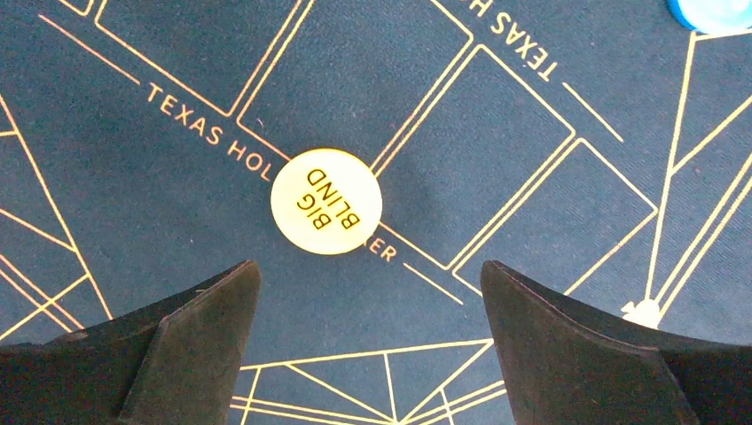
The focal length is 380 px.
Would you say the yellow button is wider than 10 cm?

No

